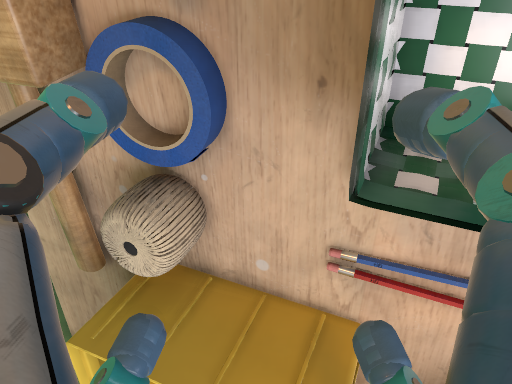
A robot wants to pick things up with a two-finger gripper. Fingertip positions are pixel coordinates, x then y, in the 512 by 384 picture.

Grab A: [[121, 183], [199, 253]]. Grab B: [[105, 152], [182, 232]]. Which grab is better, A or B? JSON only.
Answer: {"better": "A", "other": "finger_hits_object"}

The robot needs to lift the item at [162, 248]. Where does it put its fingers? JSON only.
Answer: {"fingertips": [[117, 188], [192, 261]]}

